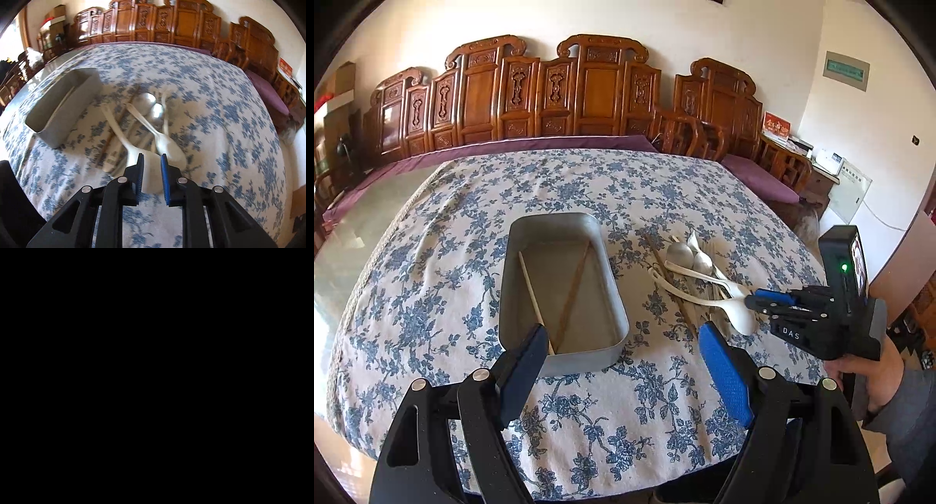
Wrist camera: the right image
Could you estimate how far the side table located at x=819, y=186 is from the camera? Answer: 1216 mm
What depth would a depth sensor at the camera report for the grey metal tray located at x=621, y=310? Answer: 234 mm
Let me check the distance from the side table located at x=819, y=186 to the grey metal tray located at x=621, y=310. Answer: 1808 mm
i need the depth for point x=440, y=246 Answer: 321 mm
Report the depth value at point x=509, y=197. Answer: 446 mm
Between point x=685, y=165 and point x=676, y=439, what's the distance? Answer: 740 mm
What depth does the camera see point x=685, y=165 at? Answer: 716 mm
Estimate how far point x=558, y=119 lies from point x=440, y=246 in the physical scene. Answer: 1125 mm
